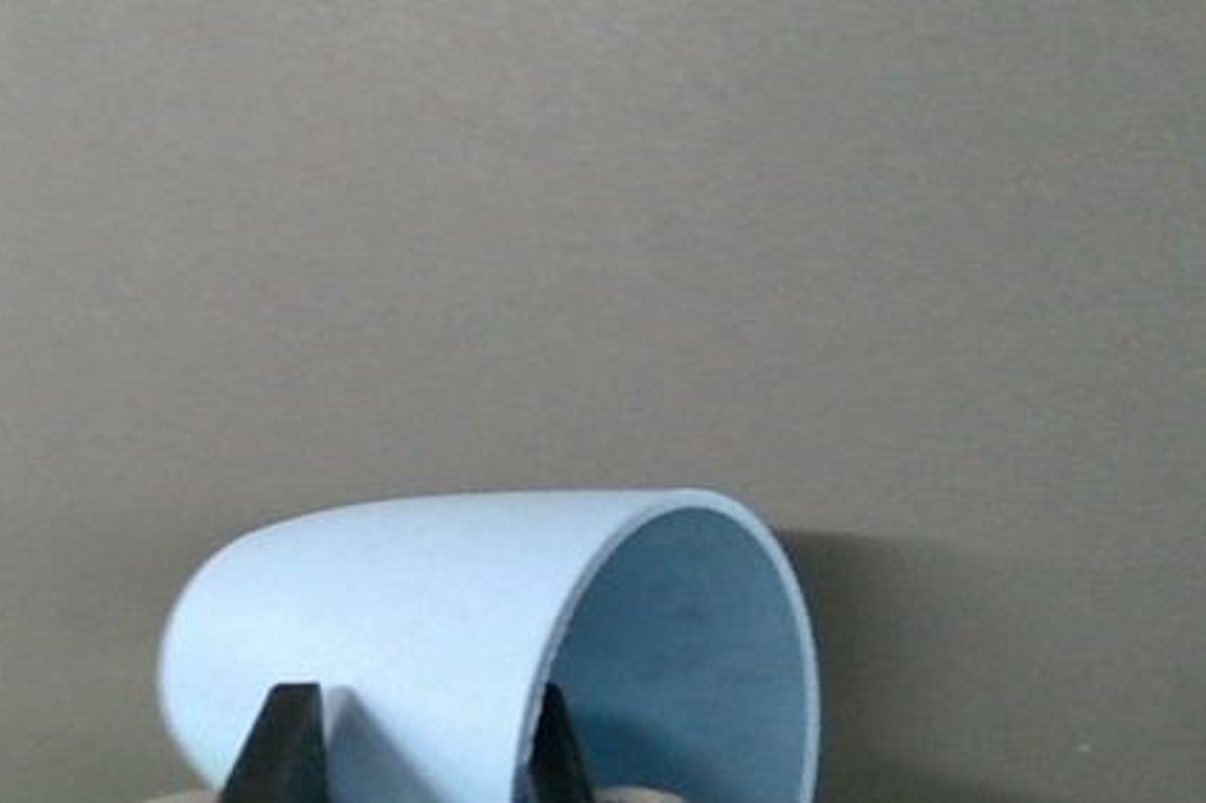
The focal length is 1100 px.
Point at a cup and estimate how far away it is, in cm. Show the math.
Position in the image: (435, 614)
Endpoints: (329, 784), (771, 540)
Apparent size = √((771 − 329)² + (784 − 540)²) = 505 px
True size ≈ 7.7 cm
Distance from the camera = focal length × true size / apparent size = 1100 × 7.7 / 505 = 16.8 cm
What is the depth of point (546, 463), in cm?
22.6
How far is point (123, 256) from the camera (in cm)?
27.8
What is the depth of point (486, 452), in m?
0.233
